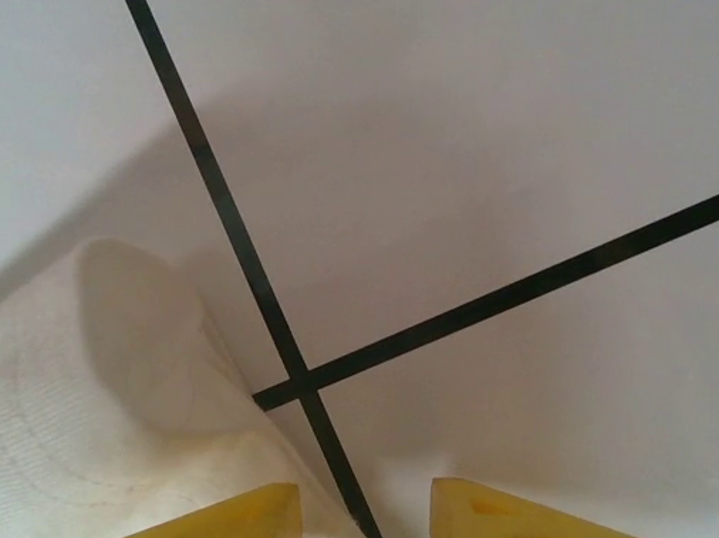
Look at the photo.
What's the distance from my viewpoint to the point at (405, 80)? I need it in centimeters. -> The range from the camera to the point at (405, 80) is 10.3cm.
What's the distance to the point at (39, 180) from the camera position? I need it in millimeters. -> The z-distance from the camera to the point at (39, 180) is 114mm.
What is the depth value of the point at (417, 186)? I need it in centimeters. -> In this image, the depth of the point at (417, 186) is roughly 10.2cm.
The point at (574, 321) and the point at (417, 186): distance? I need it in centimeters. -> distance from the point at (574, 321) to the point at (417, 186) is roughly 3.6cm
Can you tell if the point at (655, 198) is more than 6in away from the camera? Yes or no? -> no
